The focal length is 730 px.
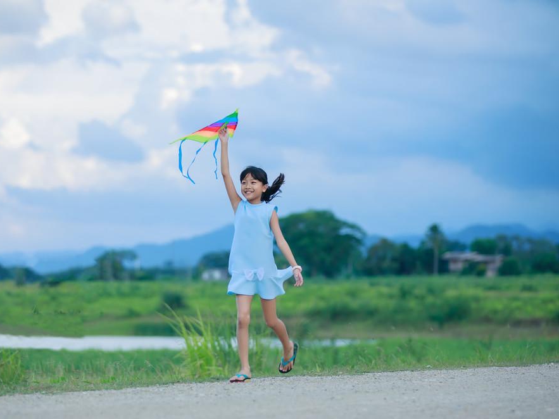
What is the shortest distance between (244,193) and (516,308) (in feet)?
99.7

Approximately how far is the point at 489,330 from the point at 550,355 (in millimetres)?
23053

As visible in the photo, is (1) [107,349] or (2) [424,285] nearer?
(1) [107,349]

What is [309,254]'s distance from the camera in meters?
71.4

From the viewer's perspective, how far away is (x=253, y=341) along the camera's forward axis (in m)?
10.1

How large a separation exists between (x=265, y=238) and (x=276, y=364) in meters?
5.52

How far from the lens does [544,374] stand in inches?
263

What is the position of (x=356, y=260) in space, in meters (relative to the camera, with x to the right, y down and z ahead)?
(8.11, 5.36, 77.48)

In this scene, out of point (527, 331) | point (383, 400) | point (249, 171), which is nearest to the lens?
point (383, 400)

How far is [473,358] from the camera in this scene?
8.44 meters

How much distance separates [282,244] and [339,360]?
6.61 metres

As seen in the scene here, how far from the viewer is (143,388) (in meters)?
6.03

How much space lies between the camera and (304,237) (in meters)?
72.9

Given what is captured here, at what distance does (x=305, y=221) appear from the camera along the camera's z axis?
75.7 metres

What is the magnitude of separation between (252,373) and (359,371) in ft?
7.01

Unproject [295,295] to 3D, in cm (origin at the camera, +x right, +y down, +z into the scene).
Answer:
(98, 521, 4418)

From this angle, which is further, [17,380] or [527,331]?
[527,331]

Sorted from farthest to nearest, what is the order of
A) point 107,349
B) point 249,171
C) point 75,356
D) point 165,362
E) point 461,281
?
point 461,281 > point 107,349 > point 75,356 > point 165,362 > point 249,171

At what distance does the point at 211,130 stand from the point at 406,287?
1497 inches

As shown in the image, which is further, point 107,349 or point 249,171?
point 107,349

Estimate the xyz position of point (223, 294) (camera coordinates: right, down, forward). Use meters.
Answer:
(-3.61, 5.45, 46.66)

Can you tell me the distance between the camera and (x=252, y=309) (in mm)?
34482

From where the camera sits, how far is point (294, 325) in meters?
28.0
